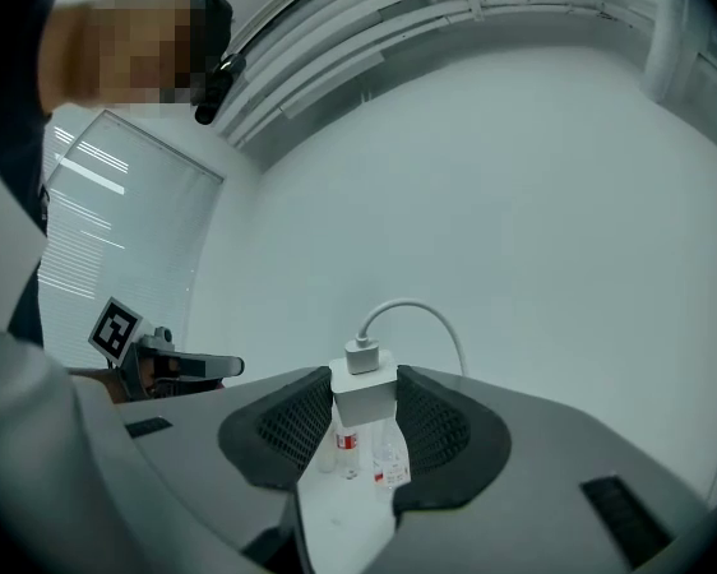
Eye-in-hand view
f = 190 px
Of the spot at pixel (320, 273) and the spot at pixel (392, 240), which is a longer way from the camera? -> spot at pixel (320, 273)
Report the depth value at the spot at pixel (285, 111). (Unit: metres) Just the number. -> 1.067
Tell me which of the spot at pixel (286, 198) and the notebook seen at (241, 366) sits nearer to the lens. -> Not found.
